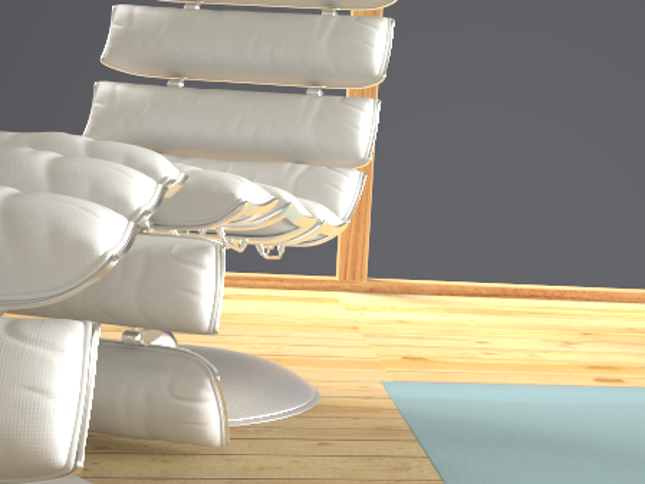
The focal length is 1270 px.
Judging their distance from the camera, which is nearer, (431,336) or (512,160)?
(431,336)

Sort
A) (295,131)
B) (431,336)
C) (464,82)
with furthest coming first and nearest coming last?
(464,82) → (431,336) → (295,131)

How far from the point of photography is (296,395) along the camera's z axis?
6.95 ft

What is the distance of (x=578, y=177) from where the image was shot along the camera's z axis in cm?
365

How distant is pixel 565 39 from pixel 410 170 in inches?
23.1

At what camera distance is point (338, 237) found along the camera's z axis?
3.60 meters

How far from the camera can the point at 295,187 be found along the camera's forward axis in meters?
2.22

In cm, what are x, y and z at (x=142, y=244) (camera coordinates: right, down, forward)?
(-24, 0, 174)

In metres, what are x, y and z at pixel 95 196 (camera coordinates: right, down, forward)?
(-0.22, -0.04, 1.26)

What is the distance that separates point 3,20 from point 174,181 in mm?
2227

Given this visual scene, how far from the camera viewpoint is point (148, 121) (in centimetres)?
238

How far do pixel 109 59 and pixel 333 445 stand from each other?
0.98 m

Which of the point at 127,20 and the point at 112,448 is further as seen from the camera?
the point at 127,20

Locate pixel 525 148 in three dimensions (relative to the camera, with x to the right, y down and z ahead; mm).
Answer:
(581, -269, 3624)

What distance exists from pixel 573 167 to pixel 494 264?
37 cm

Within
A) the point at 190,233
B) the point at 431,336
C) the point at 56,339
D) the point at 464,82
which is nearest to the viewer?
the point at 56,339

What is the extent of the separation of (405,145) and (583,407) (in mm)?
1516

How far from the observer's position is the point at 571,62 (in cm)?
361

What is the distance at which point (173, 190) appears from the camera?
1445 mm

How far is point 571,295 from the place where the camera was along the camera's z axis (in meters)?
3.66

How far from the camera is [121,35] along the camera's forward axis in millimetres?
2463

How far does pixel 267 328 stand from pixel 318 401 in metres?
0.75

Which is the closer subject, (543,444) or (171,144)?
(543,444)
